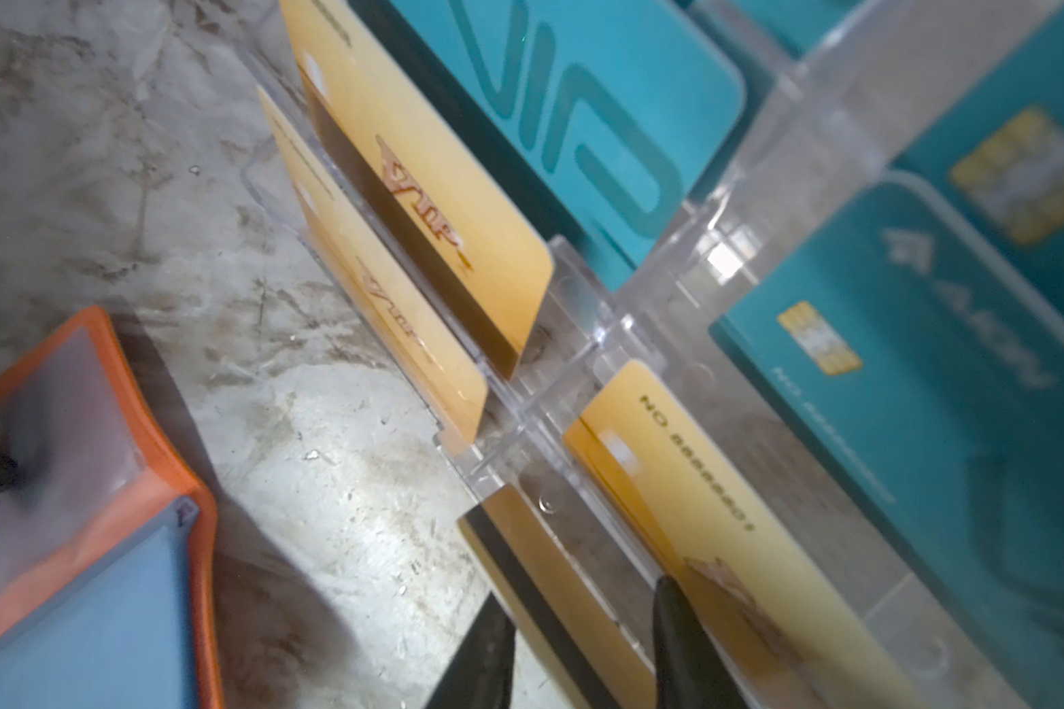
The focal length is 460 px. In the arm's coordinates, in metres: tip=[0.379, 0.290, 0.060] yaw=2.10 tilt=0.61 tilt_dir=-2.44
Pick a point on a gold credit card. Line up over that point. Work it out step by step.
Gold credit card: at (474, 244)
Spot straight below the gripper: (598, 546)
Offset right in the picture ≈ -0.019 m
Offset up in the picture ≈ 0.067 m
Picture right, in the arm's axes = (cos(yaw), sin(yaw)) = (cos(2.10), sin(2.10)) = (-0.505, 0.863)
Picture up, in the arm's axes = (-sin(yaw), cos(yaw)) = (-0.863, -0.505)
Move = offset right × picture right + offset up × picture up = -0.019 × (-0.505, 0.863) + 0.067 × (-0.863, -0.505) = (-0.048, -0.050) m
Target = tip + move = (0.379, 0.290) + (-0.048, -0.050) = (0.331, 0.240) m
Distance to move = √((-0.048)² + (-0.050)²) = 0.069 m
Lined up already (within 0.02 m)? 0.069 ≥ 0.02, so no
